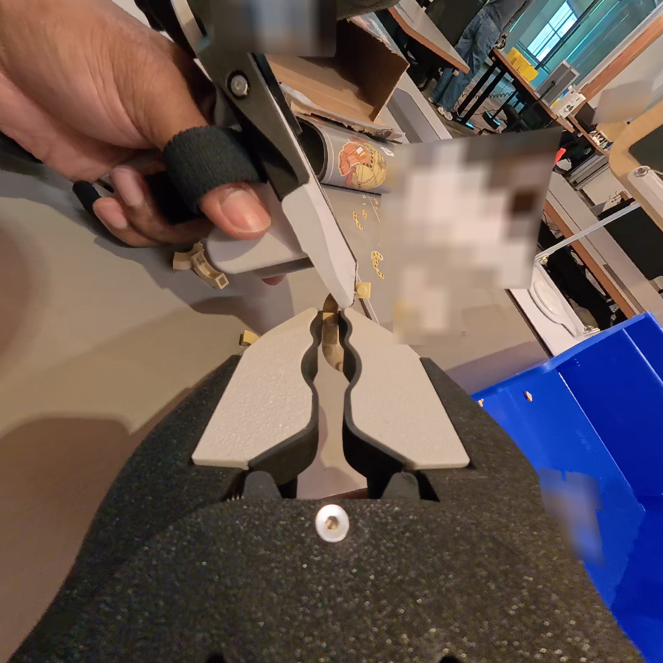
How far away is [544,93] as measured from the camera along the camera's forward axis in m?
2.948

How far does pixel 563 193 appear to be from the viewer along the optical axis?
1.601 m

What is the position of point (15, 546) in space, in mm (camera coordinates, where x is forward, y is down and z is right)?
(103, 79, -117)

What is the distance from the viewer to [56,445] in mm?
119

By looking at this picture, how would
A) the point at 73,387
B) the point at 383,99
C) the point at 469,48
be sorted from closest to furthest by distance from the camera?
1. the point at 73,387
2. the point at 383,99
3. the point at 469,48

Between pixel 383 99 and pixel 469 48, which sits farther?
pixel 469 48

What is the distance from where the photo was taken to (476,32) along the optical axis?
2737 millimetres

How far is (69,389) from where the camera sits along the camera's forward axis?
13.0 cm

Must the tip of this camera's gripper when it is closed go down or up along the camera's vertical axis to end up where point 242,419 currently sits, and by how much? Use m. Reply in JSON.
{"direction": "down", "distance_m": 0.033}

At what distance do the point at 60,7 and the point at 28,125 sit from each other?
4.9cm

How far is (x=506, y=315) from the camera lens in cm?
35.9

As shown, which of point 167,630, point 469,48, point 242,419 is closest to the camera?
point 167,630

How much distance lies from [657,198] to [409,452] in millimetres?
514

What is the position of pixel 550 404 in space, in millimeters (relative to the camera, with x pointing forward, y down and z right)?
(312, 82, 246)

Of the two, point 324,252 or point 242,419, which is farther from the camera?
point 324,252

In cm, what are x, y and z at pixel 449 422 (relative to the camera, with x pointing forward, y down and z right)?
(7.3, 2.4, 3.1)

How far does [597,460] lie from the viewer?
307 mm

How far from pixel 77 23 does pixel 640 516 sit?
0.553m

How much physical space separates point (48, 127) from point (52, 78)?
2.9 cm

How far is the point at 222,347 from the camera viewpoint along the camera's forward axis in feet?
0.561

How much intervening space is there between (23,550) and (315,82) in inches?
20.84

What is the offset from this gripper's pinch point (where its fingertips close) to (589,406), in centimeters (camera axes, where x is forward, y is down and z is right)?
(18.8, 9.9, 30.8)

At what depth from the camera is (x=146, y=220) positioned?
138 mm

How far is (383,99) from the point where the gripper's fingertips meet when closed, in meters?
0.438

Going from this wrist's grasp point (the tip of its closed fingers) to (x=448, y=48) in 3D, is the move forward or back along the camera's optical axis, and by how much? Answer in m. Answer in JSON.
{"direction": "forward", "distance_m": 1.914}

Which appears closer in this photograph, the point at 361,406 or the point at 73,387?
the point at 361,406

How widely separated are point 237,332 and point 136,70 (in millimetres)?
124
